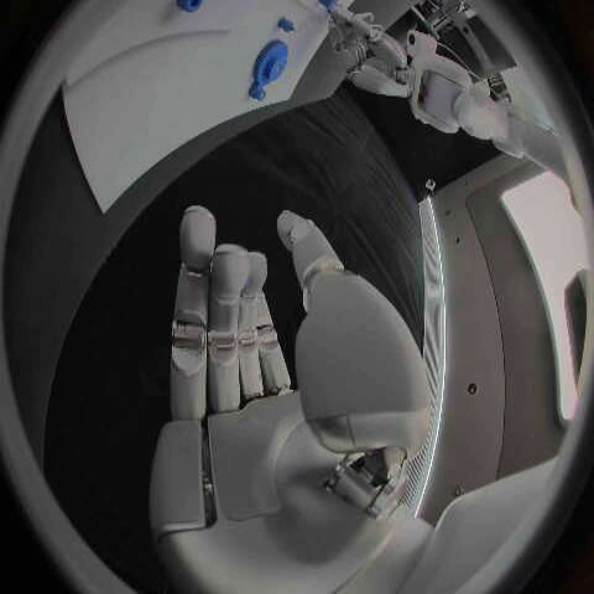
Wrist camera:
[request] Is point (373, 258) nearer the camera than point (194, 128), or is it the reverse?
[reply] Point (194, 128).
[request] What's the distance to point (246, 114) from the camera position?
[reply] ~223 mm.
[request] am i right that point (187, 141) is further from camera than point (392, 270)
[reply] No.
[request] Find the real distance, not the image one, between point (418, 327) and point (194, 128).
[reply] ~1940 mm.
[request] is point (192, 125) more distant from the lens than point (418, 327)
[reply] No.
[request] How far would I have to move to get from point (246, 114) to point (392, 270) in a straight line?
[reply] ~1363 mm.
